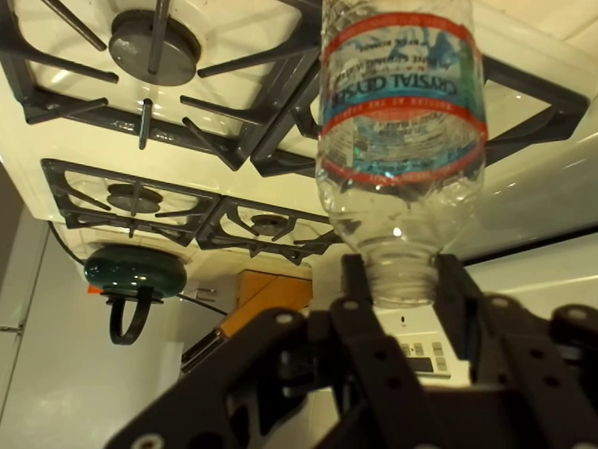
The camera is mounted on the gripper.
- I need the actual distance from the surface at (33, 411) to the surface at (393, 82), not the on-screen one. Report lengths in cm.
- Taking depth into account, the surface at (33, 411) and the surface at (393, 82) are 150.9cm apart.
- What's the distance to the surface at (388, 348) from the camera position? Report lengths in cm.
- From where the picture was taken, the surface at (388, 348) is about 9.8cm away.
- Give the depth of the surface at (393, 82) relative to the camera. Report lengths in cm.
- Along the camera's viewing axis, the surface at (393, 82) is 15.4cm out.
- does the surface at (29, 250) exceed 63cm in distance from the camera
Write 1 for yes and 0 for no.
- 1
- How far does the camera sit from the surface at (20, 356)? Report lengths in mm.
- The surface at (20, 356) appears at a camera distance of 1357mm.
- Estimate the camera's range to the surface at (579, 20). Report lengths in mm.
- Looking through the camera, the surface at (579, 20) is about 273mm away.
